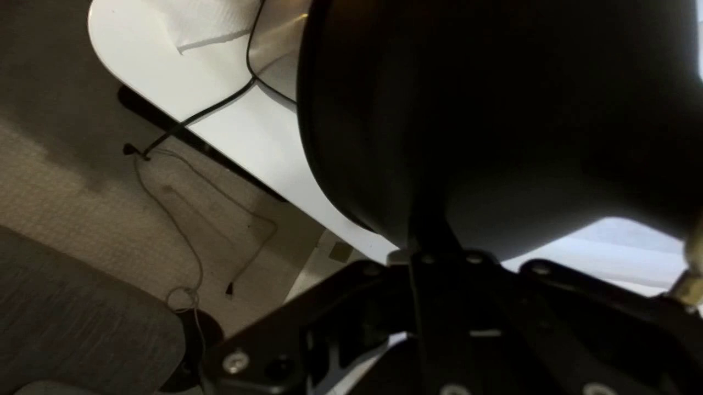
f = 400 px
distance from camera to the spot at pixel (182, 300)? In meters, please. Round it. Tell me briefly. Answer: 1.40 m.
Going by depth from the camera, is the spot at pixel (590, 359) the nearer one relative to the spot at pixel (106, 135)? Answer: Yes.
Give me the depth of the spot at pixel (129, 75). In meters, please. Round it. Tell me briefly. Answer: Somewhere near 0.56 m.
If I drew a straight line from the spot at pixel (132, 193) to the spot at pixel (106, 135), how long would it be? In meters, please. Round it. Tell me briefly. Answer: Around 0.19 m, point to point.
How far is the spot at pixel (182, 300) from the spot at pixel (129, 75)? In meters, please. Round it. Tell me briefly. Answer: roughly 1.03 m
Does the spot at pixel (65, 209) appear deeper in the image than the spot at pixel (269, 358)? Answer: Yes.
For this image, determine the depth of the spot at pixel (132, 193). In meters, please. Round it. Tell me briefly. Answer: Roughly 1.28 m from the viewpoint.
